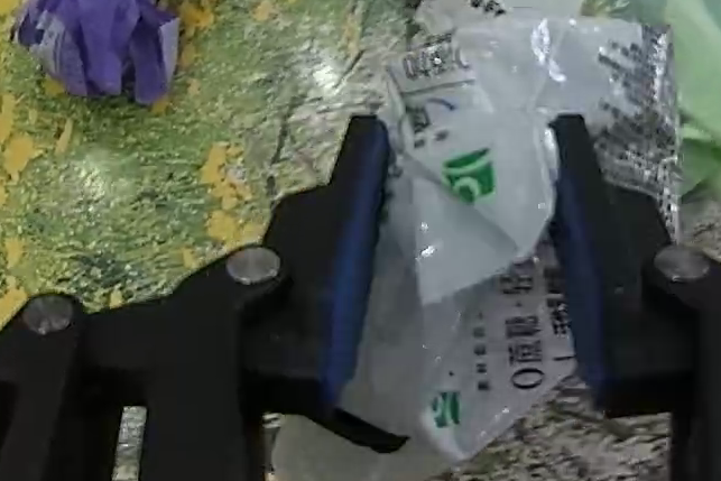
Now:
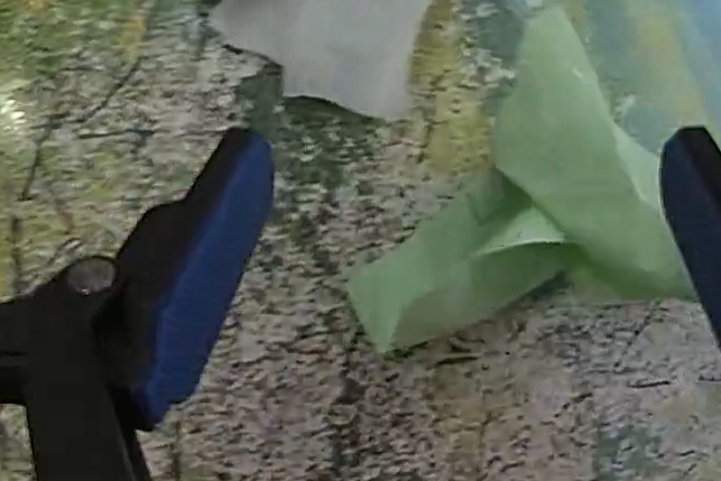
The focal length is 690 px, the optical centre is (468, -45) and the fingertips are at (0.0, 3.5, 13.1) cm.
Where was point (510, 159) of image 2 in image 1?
[670, 91]
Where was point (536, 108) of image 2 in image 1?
[685, 52]
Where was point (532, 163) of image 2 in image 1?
[686, 91]
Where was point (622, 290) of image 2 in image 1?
out of view
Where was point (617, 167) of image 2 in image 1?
out of view
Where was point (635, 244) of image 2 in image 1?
out of view
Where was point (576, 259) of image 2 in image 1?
[719, 164]
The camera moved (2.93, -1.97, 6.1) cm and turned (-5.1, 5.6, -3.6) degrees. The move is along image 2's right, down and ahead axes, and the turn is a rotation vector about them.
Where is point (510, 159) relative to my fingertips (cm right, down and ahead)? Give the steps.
Same point in image 1: (670, 91)
Lens distortion: small
With the camera's turn undone = (670, 91) rotated by (5.1, -5.6, 3.6) degrees = (590, 36)
Shift in y = 36 - 159 = -123 px
Pixels from centre = 36 - (-45) = 81 px
Depth = (focal length × move down - pixels from centre × move ahead) / shift = (690 × (-1.97) - 81 × 6.1) / (-123) = (-1359.3 - 494.1) / (-123) = -1853.4 / (-123) = 15.1 cm
Right of the camera ≈ 1.0 cm
Down from the camera ≈ 4.6 cm
Offset = (right, down, depth) - fingertips = (1.0, 4.6, 15.1) - (0.0, 3.5, 13.1) = (1.0, 1.1, 2.0) cm
Is that point where the fingertips would close? no
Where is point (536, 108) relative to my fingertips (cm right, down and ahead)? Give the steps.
Same point in image 1: (685, 52)
Lens distortion: small
With the camera's turn undone = (685, 52) rotated by (5.1, -5.6, 3.6) degrees = (607, -1)
Shift in y = -1 - 108 = -109 px
Pixels from centre = -1 - (-45) = 44 px
Depth = (focal length × move down - pixels from centre × move ahead) / shift = (690 × (-1.97) - 44 × 6.1) / (-109) = (-1359.3 - 268.4) / (-109) = -1627.7 / (-109) = 14.9 cm
Right of the camera = (x - centre x) × depth / focal length = (536 - 468) × 14.9 / 690 = 1.5 cm
Down from the camera = (y - centre y) × depth / focal length = (108 - (-45)) × 14.9 / 690 = 3.3 cm
Offset = (right, down, depth) - fingertips = (1.5, 3.3, 14.9) - (0.0, 3.5, 13.1) = (1.5, -0.2, 1.8) cm
Is that point where the fingertips would close? no
